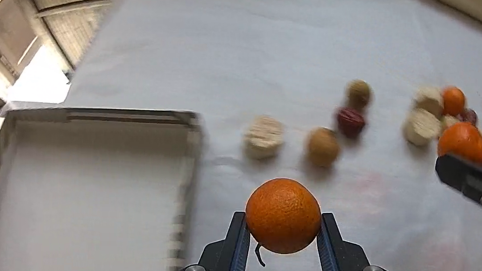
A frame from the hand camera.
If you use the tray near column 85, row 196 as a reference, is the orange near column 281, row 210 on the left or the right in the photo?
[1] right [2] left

1

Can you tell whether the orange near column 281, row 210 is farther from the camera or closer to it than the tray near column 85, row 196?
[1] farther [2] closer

2

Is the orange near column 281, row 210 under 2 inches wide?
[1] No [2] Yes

2

